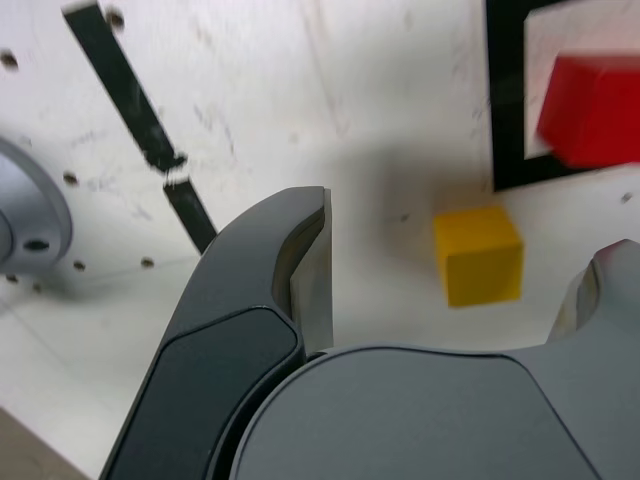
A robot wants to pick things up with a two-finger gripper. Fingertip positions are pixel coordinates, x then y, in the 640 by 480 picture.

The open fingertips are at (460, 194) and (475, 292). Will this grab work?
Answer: Yes

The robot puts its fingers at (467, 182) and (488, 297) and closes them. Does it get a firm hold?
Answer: Yes

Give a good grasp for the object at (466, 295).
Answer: [[416, 254], [525, 239]]

